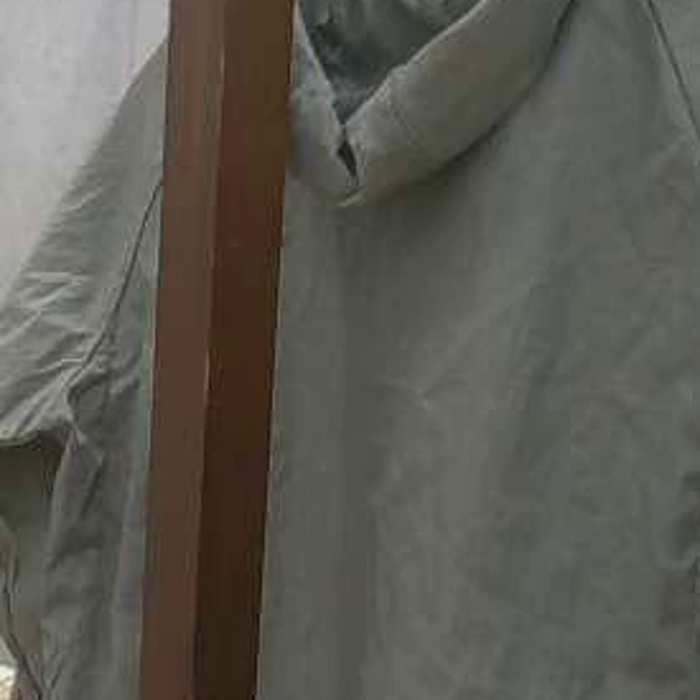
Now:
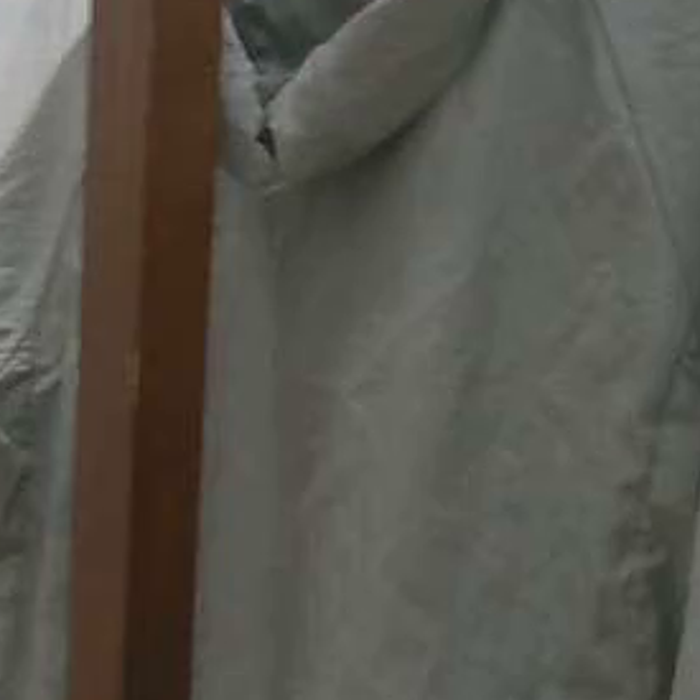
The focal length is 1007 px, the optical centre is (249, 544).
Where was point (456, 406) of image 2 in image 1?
[526, 404]
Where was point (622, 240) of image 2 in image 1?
[687, 246]
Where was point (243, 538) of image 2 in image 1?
[317, 530]
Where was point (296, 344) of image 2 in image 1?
[371, 346]
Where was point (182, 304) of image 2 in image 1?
[264, 308]
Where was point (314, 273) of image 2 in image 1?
[388, 278]
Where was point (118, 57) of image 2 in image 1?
[206, 78]
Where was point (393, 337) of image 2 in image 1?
[465, 339]
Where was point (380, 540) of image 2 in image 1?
[452, 532]
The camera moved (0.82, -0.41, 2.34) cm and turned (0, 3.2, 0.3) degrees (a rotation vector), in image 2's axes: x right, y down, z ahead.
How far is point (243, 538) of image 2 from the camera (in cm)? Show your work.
Match in image 1: (317, 530)
Lens distortion: small
Corrected for the turn = (317, 530) rotated by (0, -3.2, -0.3) degrees = (261, 530)
Parallax in x = 261 − 243 = 18 px
Pixels from centre = 261 − 249 = 12 px
Depth = (focal length × move right − pixels from centre × move ahead) / parallax = (1007 × 0.82 − 12 × 2.34) / 18 = (825.74 − 28.08) / 18 = 797.66 / 18 = 44.3 cm
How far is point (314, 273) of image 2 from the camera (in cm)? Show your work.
Match in image 1: (388, 278)
Lens distortion: small
Corrected for the turn = (388, 278) rotated by (0, -3.2, -0.3) degrees = (330, 279)
Parallax in x = 330 − 314 = 16 px
Pixels from centre = 330 − 249 = 81 px
Depth = (focal length × move right − pixels from centre × move ahead) / parallax = (1007 × 0.82 − 81 × 2.34) / 16 = (825.74 − 189.54) / 16 = 636.2 / 16 = 39.8 cm
